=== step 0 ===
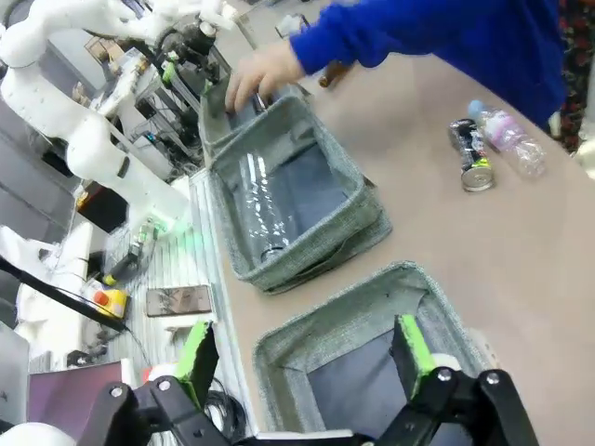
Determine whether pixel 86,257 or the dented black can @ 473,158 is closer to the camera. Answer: The dented black can @ 473,158
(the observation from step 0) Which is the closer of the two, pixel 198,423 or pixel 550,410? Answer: Pixel 198,423
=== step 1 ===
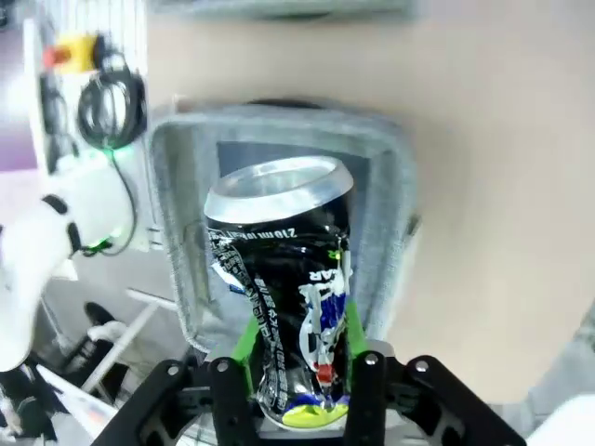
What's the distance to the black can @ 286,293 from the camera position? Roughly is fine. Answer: 111 mm
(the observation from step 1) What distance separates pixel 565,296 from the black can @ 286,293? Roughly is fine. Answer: 408 mm
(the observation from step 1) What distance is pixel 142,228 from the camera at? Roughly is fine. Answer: 598 mm
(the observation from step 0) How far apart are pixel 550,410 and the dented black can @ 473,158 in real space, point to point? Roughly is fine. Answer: 347 mm
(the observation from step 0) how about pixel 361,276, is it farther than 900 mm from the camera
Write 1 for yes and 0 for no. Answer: 0
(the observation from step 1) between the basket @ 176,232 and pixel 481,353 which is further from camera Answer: Pixel 481,353
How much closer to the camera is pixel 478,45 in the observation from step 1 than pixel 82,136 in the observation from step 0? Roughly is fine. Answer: 419 mm
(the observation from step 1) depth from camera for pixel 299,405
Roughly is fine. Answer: 120 mm
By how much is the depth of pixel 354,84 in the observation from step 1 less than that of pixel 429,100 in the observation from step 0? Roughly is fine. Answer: 291 mm
